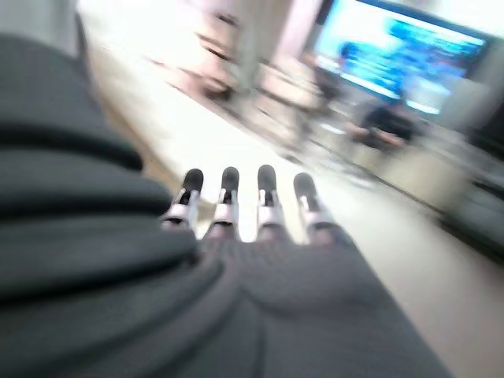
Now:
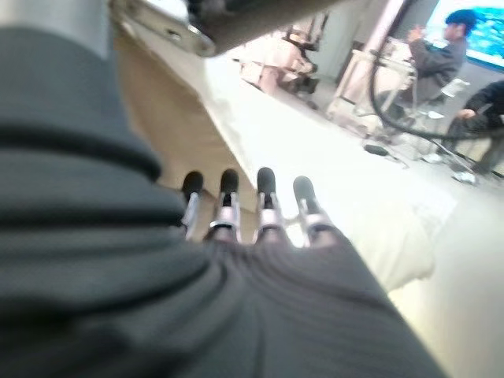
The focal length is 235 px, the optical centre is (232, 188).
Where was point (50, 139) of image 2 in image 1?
on the gripper
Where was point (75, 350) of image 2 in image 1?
on the gripper
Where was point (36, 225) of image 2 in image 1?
on the gripper
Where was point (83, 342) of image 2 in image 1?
on the gripper
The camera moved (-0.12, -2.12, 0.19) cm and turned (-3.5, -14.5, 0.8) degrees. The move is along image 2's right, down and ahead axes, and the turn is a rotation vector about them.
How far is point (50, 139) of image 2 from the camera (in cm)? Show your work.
Same point in image 1: it moves with the camera, so can't triangulate
Depth ~ 4.9 cm
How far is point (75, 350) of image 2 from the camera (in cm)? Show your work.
Same point in image 1: it moves with the camera, so can't triangulate
Depth ~ 4.2 cm
